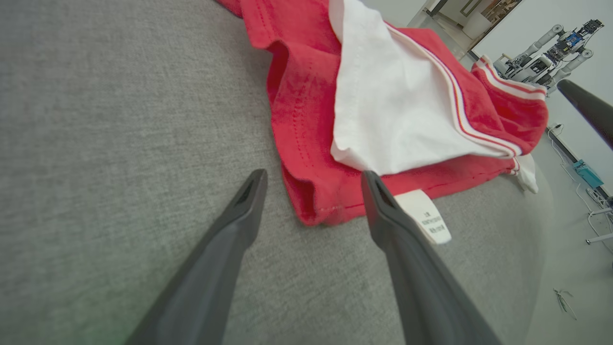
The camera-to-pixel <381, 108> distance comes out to 13 centimetres.
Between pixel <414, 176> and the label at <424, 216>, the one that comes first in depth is the label at <424, 216>.
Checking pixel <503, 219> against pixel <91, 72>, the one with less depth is pixel <91, 72>.
